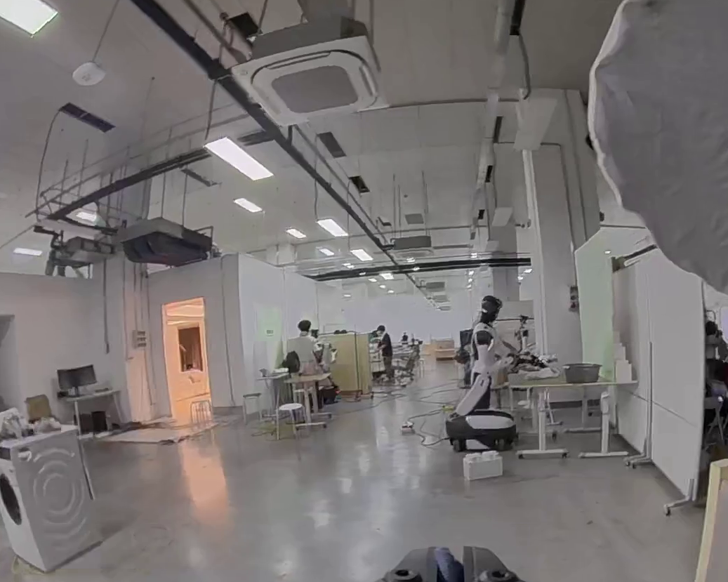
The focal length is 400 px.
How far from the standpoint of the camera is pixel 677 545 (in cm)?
133.7

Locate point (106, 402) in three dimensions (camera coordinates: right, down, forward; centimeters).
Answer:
(-498.1, 173.3, 651.2)

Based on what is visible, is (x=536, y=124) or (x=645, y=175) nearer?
(x=645, y=175)

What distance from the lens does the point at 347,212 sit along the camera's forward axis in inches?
305.07

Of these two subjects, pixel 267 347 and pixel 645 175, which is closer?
pixel 645 175

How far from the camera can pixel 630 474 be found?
245.6cm

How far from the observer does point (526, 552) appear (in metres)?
1.694

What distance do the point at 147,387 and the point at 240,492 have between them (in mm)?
4930

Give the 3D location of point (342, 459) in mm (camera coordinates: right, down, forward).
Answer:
(-269, 1765, 4003)

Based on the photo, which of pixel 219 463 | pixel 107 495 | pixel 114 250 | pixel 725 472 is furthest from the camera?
pixel 114 250

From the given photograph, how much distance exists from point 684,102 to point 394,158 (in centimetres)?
756.5

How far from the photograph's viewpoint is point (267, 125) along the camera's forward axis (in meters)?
4.355

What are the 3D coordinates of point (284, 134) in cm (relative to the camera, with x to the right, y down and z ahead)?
(-100.2, -191.3, 469.3)

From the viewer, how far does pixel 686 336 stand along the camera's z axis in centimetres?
198.2

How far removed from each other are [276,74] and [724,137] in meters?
3.062

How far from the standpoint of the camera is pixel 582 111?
5.584 metres

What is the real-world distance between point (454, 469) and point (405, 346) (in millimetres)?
3649

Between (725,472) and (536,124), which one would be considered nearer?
(725,472)

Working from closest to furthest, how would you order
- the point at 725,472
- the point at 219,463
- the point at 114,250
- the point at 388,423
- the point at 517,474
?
the point at 725,472
the point at 517,474
the point at 219,463
the point at 388,423
the point at 114,250

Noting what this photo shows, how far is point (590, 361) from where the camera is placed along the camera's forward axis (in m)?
3.549

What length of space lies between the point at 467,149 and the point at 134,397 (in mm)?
7792

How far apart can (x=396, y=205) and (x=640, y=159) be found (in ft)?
24.821

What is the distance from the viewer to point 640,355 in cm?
289.3
